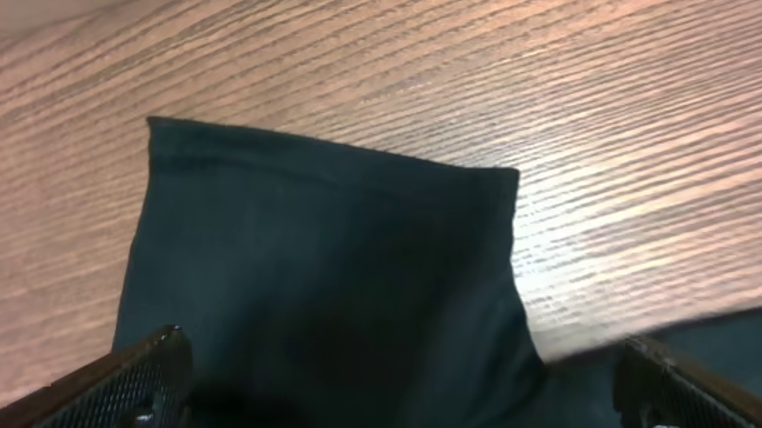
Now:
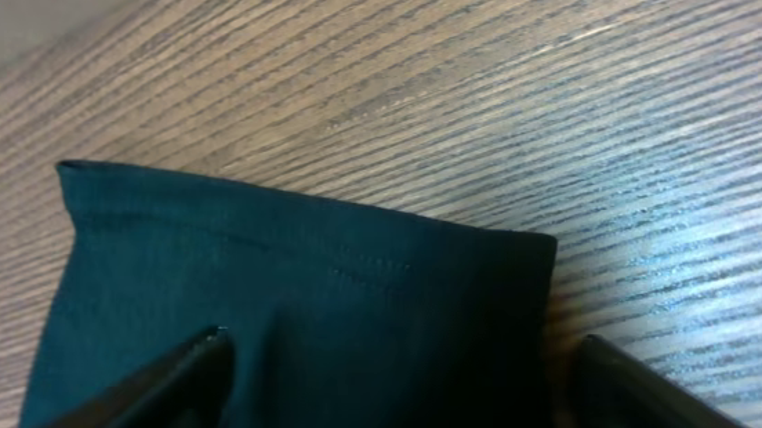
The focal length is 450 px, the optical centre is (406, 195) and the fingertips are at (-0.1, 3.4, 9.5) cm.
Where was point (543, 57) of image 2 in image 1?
[505, 65]
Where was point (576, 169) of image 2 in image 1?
[524, 134]
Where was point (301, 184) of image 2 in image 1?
[343, 139]
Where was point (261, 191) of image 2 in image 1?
[324, 144]
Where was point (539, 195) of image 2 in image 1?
[503, 149]
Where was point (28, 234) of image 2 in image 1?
[91, 177]
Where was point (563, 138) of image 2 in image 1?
[517, 115]
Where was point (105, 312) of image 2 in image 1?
[185, 234]
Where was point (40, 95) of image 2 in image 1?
[86, 60]
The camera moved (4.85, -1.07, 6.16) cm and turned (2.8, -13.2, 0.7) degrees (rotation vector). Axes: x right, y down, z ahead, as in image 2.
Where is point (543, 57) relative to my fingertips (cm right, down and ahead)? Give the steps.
In image 1: (505, 65)
Lens distortion: small
With the camera's turn undone = (505, 65) rotated by (-2.8, 13.2, -0.7) degrees = (618, 77)
Parallax in x = 618 - 543 = 75 px
Pixels from centre = 618 - 406 = 212 px
Depth = (focal length · move right - pixels from centre · move ahead) / parallax = (450 · 4.85 - 212 · 6.16) / 75 = (2182.5 - 1305.92) / 75 = 876.58 / 75 = 11.7 cm
Right of the camera = (x - centre x) · depth / focal length = (543 - 406) · 11.7 / 450 = 3.6 cm
Down from the camera = (y - centre y) · depth / focal length = (57 - 195) · 11.7 / 450 = -3.6 cm
Offset = (right, down, depth) - fingertips = (3.6, -3.6, 11.7) - (-0.1, 3.4, 9.5) = (3.7, -7.0, 2.2) cm
Would the fingertips close on that exact spot? no
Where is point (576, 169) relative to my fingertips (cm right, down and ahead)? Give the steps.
In image 1: (524, 134)
Lens distortion: small
With the camera's turn undone = (524, 134) rotated by (-2.8, 13.2, -0.7) degrees = (642, 149)
Parallax in x = 642 - 576 = 66 px
Pixels from centre = 642 - 406 = 236 px
Depth = (focal length · move right - pixels from centre · move ahead) / parallax = (450 · 4.85 - 236 · 6.16) / 66 = (2182.5 - 1453.76) / 66 = 728.74 / 66 = 11.0 cm
Right of the camera = (x - centre x) · depth / focal length = (576 - 406) · 11.0 / 450 = 4.2 cm
Down from the camera = (y - centre y) · depth / focal length = (169 - 195) · 11.0 / 450 = -0.6 cm
Offset = (right, down, depth) - fingertips = (4.2, -0.6, 11.0) - (-0.1, 3.4, 9.5) = (4.3, -4.0, 1.5) cm
Would the fingertips close on that exact spot? no
